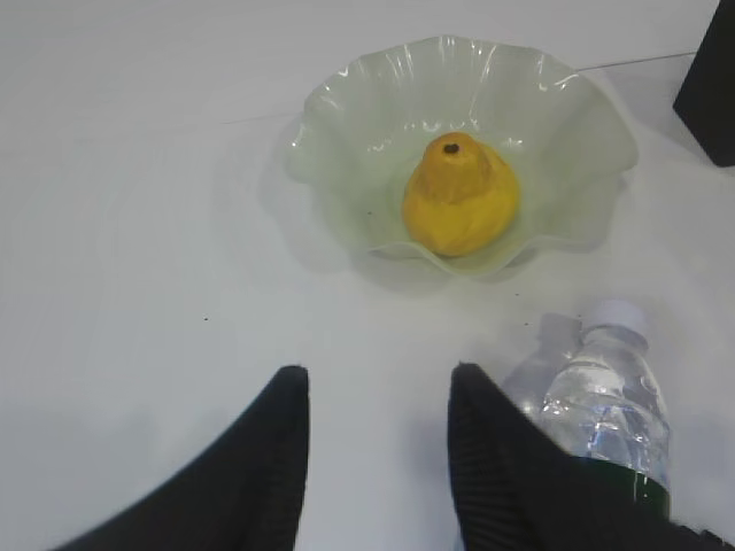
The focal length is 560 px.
shallower of the point at [476, 429] and the point at [253, 294]:
point at [476, 429]
the point at [335, 396] depth (from camera) (inches):
12.6
depth reading for the point at [671, 55] (inches):
19.6
depth at the point at [170, 280] (inches):
14.8
the point at [191, 387] distance to camera (inches):
13.0
